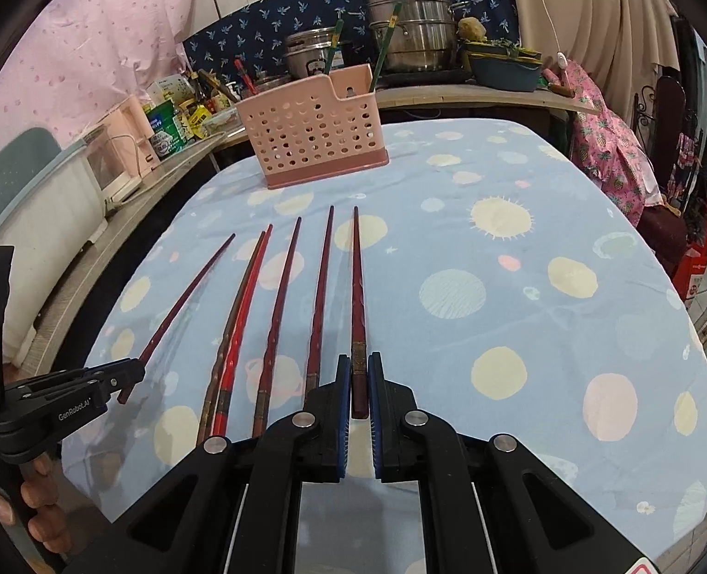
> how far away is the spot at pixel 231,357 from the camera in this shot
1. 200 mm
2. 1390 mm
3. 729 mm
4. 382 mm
1
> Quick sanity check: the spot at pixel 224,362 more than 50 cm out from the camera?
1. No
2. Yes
1
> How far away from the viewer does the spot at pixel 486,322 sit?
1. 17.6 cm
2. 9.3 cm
1
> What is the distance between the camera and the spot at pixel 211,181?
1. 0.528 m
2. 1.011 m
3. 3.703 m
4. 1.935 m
1
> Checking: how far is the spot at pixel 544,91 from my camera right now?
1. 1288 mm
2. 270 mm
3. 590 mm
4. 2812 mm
3
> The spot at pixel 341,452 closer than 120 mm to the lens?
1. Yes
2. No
1
